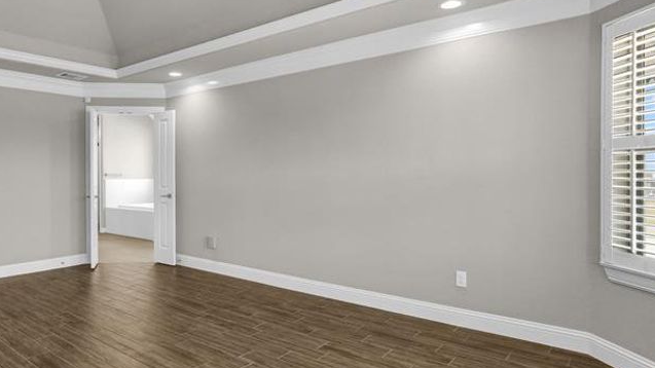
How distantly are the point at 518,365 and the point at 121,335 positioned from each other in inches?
117

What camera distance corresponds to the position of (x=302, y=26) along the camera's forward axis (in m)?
3.82

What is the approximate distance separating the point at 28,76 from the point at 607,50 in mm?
6170

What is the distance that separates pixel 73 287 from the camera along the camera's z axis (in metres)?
4.78

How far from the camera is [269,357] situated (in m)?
3.21

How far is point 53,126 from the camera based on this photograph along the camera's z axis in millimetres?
5517

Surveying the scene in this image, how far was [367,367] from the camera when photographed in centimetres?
310

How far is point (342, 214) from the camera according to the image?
4.50 meters

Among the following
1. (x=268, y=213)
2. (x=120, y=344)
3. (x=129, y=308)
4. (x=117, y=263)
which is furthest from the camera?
(x=117, y=263)

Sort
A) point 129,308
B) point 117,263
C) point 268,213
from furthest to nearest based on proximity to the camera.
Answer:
point 117,263 → point 268,213 → point 129,308

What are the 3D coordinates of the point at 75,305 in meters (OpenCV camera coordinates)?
(-2.52, 1.21, 4.15)

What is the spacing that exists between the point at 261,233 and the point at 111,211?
509cm

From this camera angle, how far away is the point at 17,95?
202 inches

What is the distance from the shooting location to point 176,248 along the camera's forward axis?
5950mm

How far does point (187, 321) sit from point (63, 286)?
204cm

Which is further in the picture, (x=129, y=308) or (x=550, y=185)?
(x=129, y=308)

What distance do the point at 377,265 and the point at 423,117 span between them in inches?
57.6

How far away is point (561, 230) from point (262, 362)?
238 cm

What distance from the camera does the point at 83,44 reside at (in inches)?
192

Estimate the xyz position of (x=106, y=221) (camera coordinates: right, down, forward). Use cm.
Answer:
(-470, 79, 875)

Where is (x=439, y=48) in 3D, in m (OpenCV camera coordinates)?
(0.96, -1.19, 3.83)

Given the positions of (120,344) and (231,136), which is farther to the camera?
(231,136)

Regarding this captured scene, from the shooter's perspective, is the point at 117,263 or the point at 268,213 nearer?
the point at 268,213
